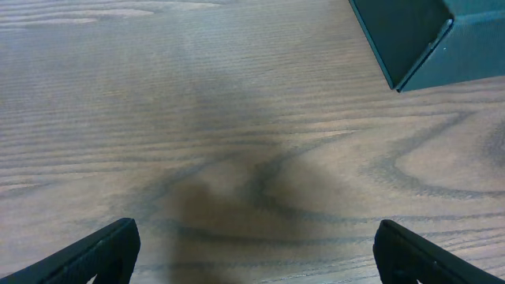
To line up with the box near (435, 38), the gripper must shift right.
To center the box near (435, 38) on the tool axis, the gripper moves 131 mm to the right and 59 mm up.
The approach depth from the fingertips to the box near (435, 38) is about 125 mm.
